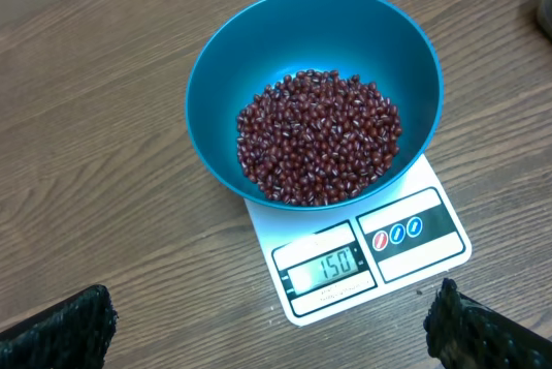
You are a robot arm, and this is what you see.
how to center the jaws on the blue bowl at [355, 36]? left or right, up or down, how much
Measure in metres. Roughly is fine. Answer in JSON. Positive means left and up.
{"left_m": -0.06, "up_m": 0.06}
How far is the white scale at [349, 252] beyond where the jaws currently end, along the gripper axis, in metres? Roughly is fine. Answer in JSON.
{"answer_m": 0.14}
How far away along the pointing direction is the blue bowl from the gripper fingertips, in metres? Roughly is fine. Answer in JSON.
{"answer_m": 0.22}
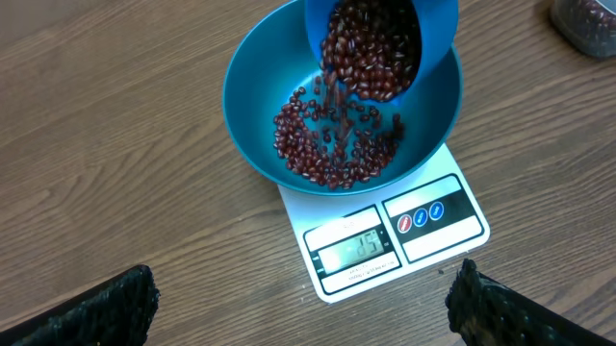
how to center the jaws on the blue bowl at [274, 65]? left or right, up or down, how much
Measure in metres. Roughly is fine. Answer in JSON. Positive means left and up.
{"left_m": 0.03, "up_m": 0.04}
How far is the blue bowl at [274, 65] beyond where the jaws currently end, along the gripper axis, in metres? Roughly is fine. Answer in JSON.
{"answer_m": 0.22}
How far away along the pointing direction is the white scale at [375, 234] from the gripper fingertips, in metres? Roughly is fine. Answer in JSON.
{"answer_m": 0.14}
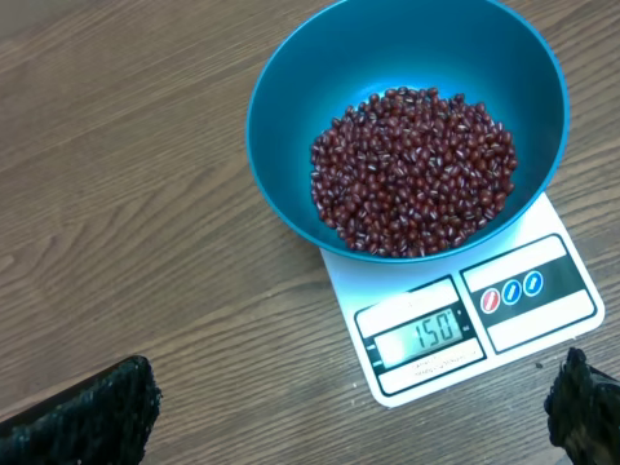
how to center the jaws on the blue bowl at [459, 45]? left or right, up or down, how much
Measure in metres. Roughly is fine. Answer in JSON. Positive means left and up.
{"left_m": -0.06, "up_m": 0.06}
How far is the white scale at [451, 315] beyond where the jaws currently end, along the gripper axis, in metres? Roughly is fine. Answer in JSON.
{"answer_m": 0.14}
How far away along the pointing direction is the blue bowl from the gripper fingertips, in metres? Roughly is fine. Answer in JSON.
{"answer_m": 0.22}
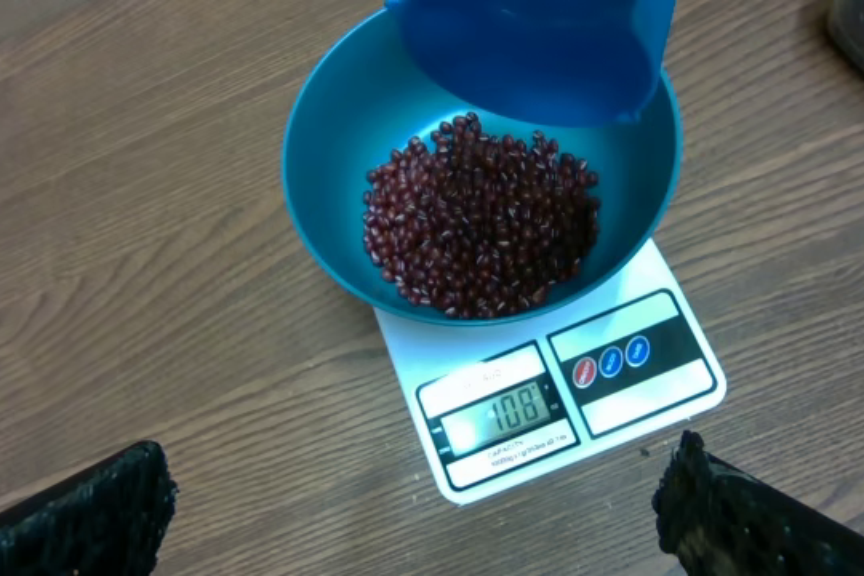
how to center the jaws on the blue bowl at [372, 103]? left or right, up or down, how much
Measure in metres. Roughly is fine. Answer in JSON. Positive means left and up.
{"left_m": 0.03, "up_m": 0.04}
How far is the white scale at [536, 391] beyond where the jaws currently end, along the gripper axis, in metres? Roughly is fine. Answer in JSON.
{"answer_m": 0.14}
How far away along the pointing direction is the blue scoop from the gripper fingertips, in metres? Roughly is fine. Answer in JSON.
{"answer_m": 0.12}
